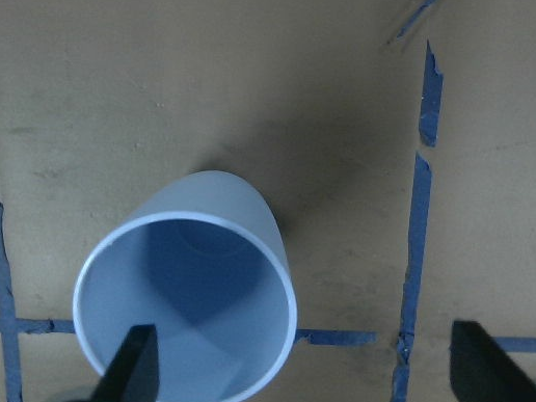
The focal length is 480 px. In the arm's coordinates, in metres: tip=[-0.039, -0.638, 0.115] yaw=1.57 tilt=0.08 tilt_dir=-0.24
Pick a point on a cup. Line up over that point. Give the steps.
Cup: at (187, 299)
Going straight down, the gripper lands at: (301, 323)
Error right in the picture ≈ -0.053 m
Error up in the picture ≈ -0.023 m (as if seen from straight overhead; perspective puts the point's pixel above the landing spot)
Picture right, in the arm's axes = (cos(yaw), sin(yaw)) = (cos(1.57), sin(1.57)) = (0.001, 1.000)
Picture up, in the arm's axes = (-sin(yaw), cos(yaw)) = (-1.000, 0.001)
Move = error right * picture right + error up * picture up = -0.053 * (0.001, 1.000) + (-0.023) * (-1.000, 0.001) = (0.023, -0.053) m
New position = tip + move = (-0.039, -0.638) + (0.023, -0.053) = (-0.016, -0.691) m
Distance to move = sqrt(0.023^2 + (-0.053)^2) = 0.058 m
Lined up before moving (within 0.02 m)? 0.058 >= 0.02, so no
